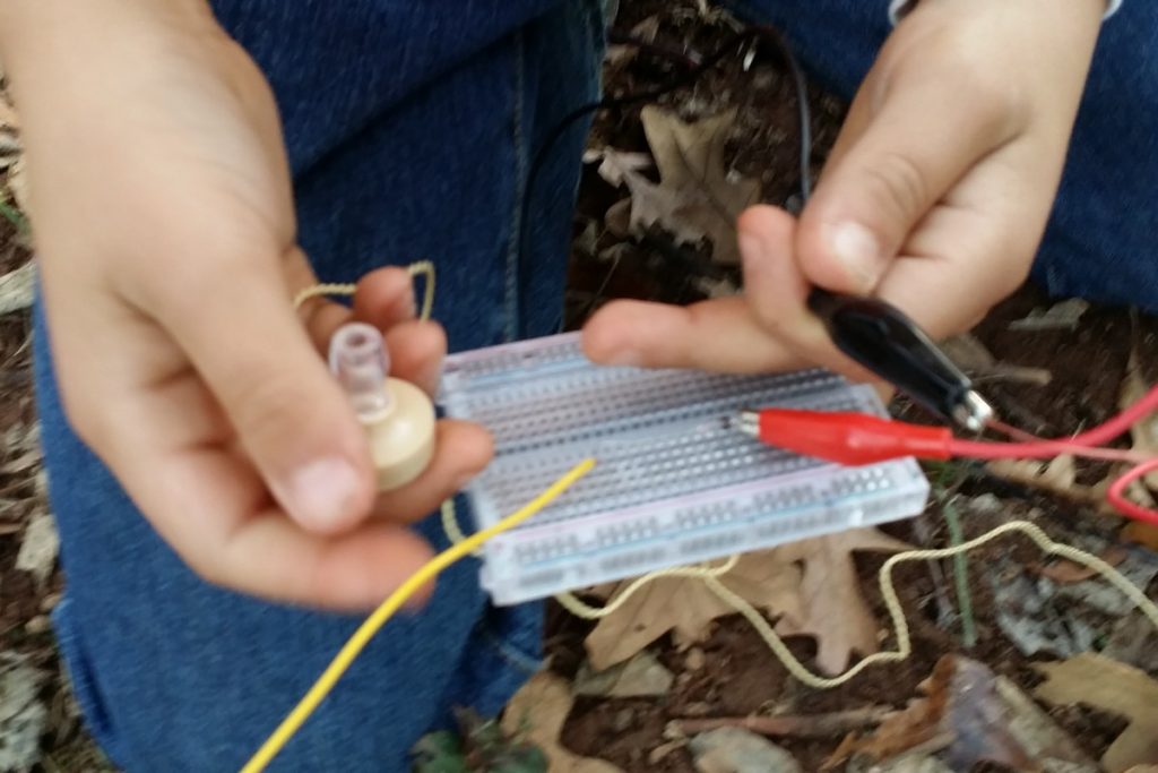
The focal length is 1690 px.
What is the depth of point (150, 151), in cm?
27.4
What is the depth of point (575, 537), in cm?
28.5
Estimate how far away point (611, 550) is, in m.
0.284
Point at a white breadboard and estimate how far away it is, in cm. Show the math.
Position in the image: (651, 466)
Endpoints: (446, 414), (925, 483)
Span in pixels = sqrt((925 - 446)**2 + (483 - 414)**2) = 484 px
Real span ~ 8.5 cm
Distance = focal length * real span / span in pixels = 1690 * 8.5 / 484 = 29.7 cm
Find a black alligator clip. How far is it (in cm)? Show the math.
Position in the image: (901, 354)
Endpoints: (813, 290), (986, 420)
Span in pixels = sqrt((986 - 813)**2 + (420 - 290)**2) = 216 px
Real span ~ 3.5 cm
Distance = focal length * real span / span in pixels = 1690 * 3.5 / 216 = 27.4 cm
